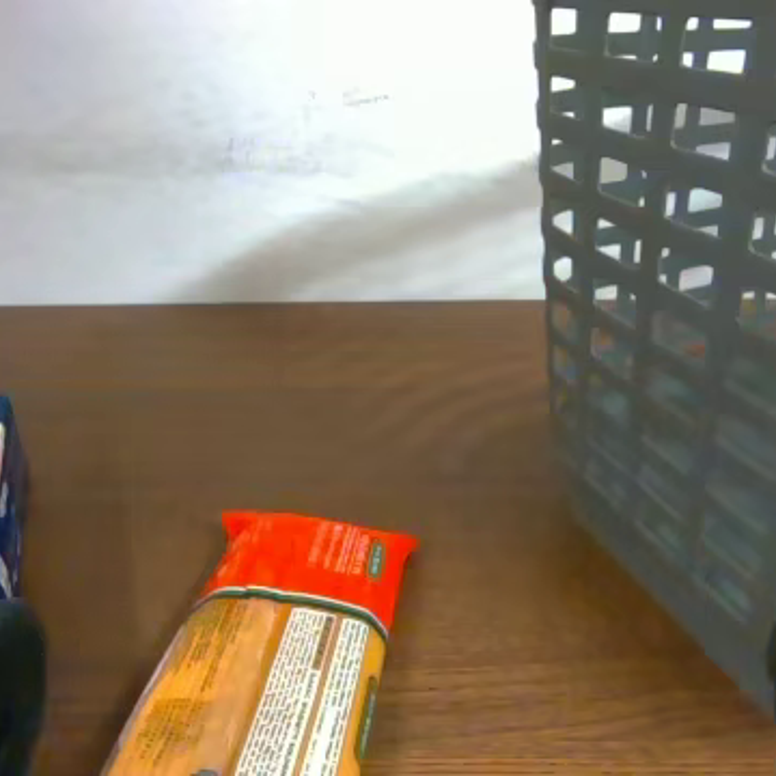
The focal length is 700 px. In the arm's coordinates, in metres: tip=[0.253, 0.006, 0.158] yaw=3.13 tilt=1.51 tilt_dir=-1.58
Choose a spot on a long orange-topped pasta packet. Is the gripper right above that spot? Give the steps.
Long orange-topped pasta packet: at (259, 699)
Where the gripper would land: below the picture
Error right in the picture ≈ -0.059 m
Error up in the picture ≈ 0.091 m
Picture right, in the arm's axes = (cos(yaw), sin(yaw)) = (cos(3.13), sin(3.13)) = (-1.000, 0.012)
Picture up, in the arm's axes = (-sin(yaw), cos(yaw)) = (-0.012, -1.000)
Move = error right × picture right + error up × picture up = -0.059 × (-1.000, 0.012) + 0.091 × (-0.012, -1.000) = (0.058, -0.092) m
New position = tip + move = (0.253, 0.006) + (0.058, -0.092) = (0.311, -0.086) m
Length of the move = √(0.058² + (-0.092)²) = 0.109 m
Lined up (within 0.02 m)? 0.109 ≥ 0.02, so no
